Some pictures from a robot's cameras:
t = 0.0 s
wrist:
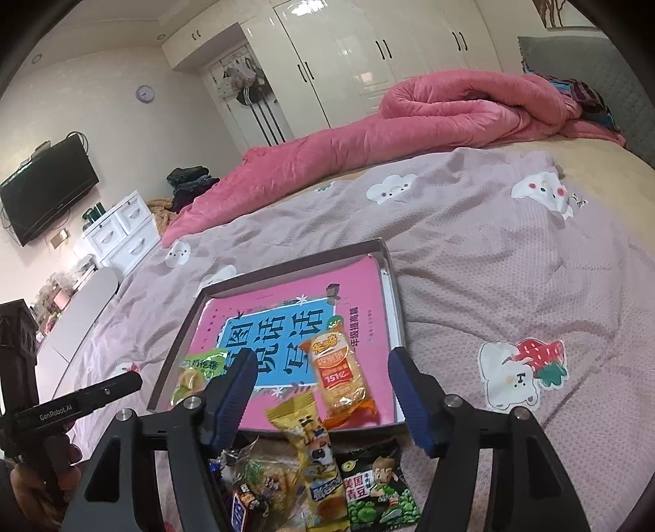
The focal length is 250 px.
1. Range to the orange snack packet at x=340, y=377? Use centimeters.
19.6 centimeters
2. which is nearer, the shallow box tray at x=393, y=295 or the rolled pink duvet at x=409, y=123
the shallow box tray
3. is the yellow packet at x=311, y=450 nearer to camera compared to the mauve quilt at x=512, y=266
yes
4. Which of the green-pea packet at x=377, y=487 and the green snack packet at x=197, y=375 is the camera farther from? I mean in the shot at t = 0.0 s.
the green snack packet
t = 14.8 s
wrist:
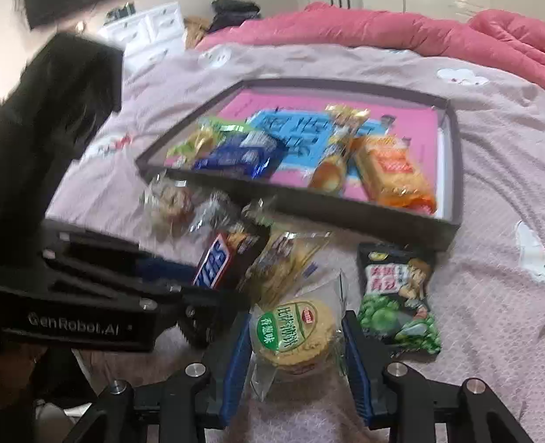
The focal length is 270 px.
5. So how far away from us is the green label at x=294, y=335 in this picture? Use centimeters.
9.6 centimeters
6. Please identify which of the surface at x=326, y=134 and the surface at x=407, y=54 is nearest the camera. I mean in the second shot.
the surface at x=326, y=134
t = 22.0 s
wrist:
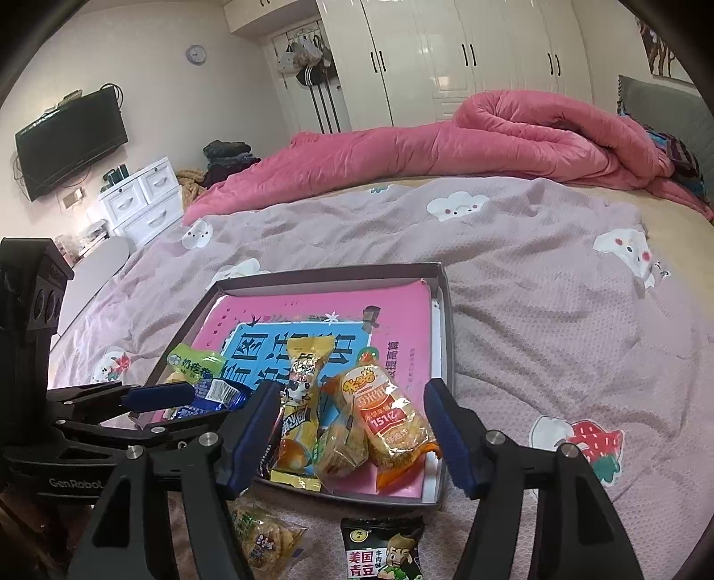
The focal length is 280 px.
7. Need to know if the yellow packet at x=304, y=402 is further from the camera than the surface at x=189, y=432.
yes
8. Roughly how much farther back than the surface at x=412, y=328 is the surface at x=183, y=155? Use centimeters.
134.6 centimeters
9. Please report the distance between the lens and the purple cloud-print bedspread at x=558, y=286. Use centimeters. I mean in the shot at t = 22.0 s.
22.0 centimeters
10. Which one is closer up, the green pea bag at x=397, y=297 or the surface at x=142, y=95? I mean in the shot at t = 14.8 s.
the green pea bag at x=397, y=297
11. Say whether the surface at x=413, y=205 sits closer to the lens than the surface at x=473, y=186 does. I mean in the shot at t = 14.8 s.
yes
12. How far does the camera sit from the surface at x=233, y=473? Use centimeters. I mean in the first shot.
17.1 centimeters
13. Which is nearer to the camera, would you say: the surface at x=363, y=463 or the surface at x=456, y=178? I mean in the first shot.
the surface at x=363, y=463
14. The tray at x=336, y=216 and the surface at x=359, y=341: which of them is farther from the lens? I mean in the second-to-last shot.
the tray at x=336, y=216
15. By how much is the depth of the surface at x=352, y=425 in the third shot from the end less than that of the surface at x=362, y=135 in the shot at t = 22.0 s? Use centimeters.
50.4 centimeters
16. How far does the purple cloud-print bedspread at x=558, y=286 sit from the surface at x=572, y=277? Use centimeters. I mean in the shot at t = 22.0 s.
2.6 centimeters
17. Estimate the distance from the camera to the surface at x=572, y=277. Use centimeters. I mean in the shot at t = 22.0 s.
22.0 centimeters
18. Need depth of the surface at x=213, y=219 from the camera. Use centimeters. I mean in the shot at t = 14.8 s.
19.0 centimeters
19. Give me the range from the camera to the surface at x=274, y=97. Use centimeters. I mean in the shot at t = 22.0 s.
244.4 centimeters
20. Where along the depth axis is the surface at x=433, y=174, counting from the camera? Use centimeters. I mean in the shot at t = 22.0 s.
60.6 centimeters
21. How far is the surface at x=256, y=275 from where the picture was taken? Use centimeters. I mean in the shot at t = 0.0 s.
36.8 centimeters
